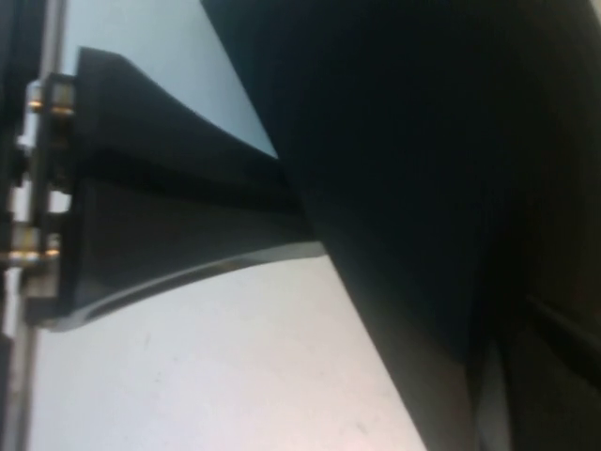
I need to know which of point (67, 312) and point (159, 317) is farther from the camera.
Point (159, 317).
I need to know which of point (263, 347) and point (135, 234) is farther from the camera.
Point (263, 347).
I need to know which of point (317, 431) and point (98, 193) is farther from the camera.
Point (317, 431).
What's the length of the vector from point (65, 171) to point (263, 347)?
11.0 centimeters.
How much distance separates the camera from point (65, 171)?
13.0 centimeters.
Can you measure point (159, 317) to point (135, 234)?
11.4 centimeters.
